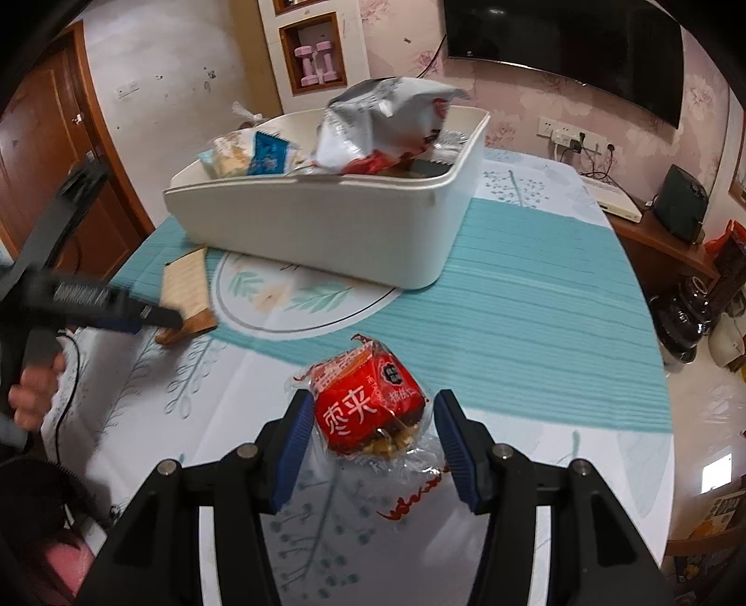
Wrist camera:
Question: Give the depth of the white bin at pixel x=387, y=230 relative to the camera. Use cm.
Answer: Approximately 15.5 centimetres.

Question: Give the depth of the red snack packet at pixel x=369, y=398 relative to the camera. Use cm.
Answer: Approximately 10.0 centimetres.

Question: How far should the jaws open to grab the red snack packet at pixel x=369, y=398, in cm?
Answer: Around 4.1 centimetres, I'd say.

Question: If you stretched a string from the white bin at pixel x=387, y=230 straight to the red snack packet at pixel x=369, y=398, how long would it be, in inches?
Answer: Estimated: 3.8 inches.

